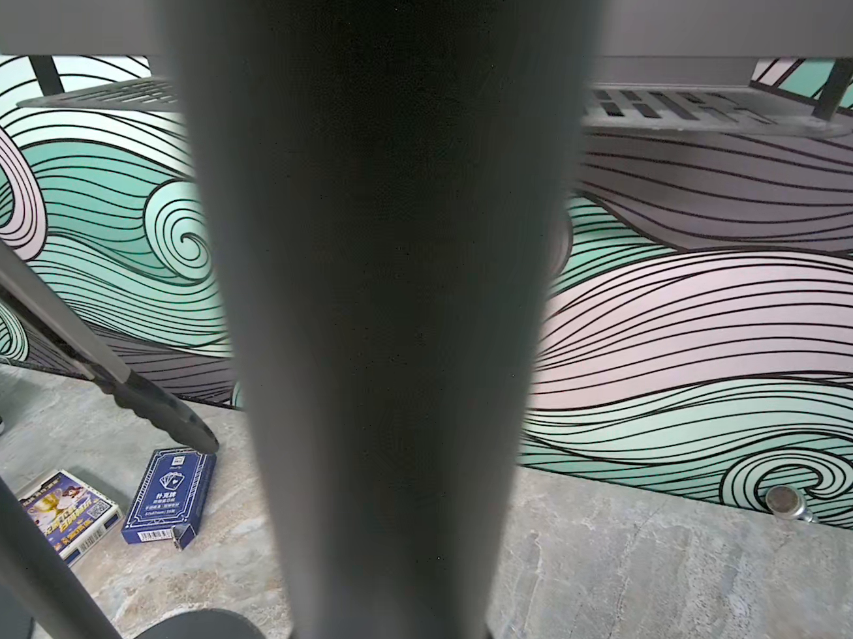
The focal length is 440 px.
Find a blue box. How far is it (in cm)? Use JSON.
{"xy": [166, 510], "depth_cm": 40.5}
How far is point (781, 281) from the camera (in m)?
0.331
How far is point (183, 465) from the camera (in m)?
0.445
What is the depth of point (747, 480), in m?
0.420
